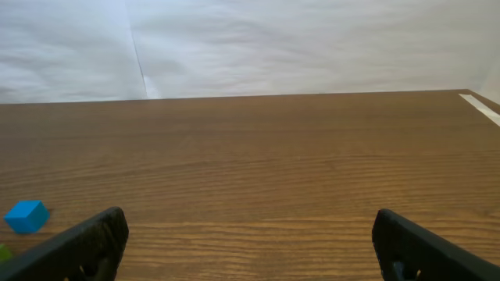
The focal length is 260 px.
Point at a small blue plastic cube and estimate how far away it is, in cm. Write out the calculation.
Pixel: (26, 218)
Edges: (16, 205), (39, 228)
Span in the image = √((39 − 16)² + (228 − 205)²) = 33 px
Real span ≈ 3.9 cm
Distance = focal length × real span / span in the image = 260 × 3.9 / 33 = 30.7 cm
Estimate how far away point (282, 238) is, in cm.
29.3
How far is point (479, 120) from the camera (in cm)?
51.2
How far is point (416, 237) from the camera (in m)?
0.07
